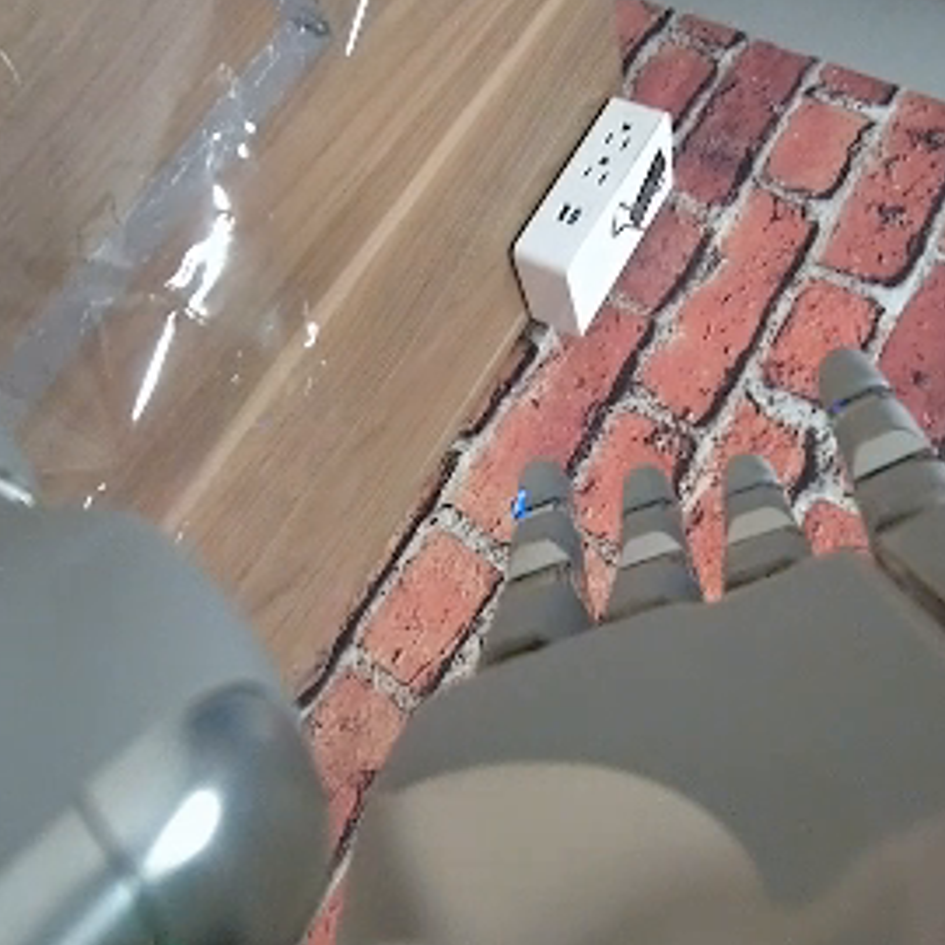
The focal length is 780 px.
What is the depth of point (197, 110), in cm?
28.5
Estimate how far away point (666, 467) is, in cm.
51.5
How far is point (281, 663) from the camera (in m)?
0.460
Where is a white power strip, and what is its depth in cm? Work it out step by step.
Position in the image: (596, 187)
Edges: (551, 188), (638, 241)
Apparent span = √((638 − 551)² + (241 − 188)²) = 102 px
Physical span ≈ 7.3 cm
Depth = focal length × physical span / apparent span = 780 × 7.3 / 102 = 55.8 cm
